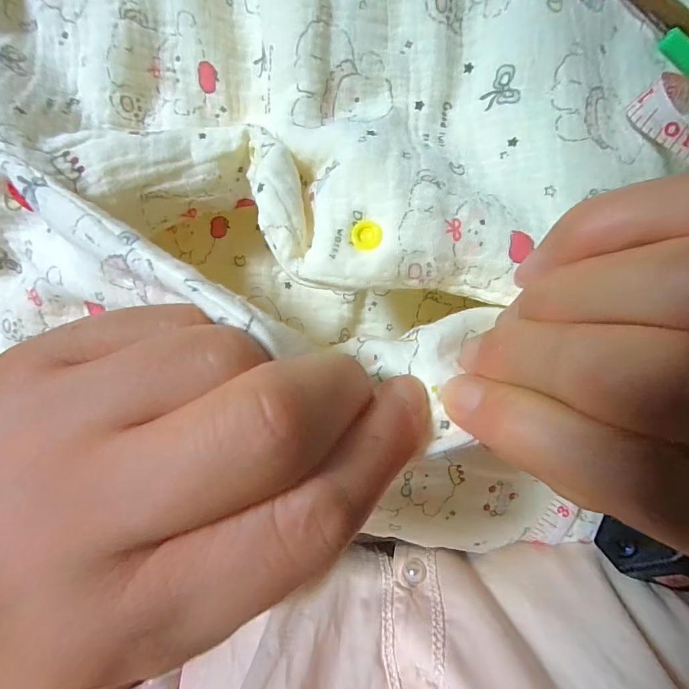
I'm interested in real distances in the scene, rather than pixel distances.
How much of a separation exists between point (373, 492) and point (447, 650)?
0.474 ft

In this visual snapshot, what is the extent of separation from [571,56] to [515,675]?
24.1cm

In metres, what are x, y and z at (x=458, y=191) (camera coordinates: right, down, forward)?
(0.039, -0.053, 0.130)

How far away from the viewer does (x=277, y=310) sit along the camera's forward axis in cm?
19.8

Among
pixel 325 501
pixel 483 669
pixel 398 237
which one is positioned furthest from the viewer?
pixel 483 669

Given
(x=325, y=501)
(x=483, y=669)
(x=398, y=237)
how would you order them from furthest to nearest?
(x=483, y=669) > (x=398, y=237) > (x=325, y=501)

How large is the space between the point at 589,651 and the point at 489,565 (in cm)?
5.6

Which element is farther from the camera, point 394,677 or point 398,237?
point 394,677

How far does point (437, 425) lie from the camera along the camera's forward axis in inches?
3.94

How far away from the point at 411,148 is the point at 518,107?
4.5 centimetres

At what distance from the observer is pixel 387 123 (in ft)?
0.466

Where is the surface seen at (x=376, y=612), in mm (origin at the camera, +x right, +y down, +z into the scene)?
(17, 139, 198)

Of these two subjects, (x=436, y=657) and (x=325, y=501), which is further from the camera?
(x=436, y=657)

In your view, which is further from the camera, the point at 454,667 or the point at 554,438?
the point at 454,667

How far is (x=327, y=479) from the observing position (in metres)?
0.070

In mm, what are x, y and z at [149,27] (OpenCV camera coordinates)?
(-82, -134, 161)

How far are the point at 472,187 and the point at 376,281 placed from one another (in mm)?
51

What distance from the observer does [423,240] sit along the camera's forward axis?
0.124 metres

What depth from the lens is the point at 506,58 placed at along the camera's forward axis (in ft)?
0.474

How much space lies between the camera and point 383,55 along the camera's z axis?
0.486 feet

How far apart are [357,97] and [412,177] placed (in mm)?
53

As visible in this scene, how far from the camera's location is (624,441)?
0.071 m

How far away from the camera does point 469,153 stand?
0.145 m
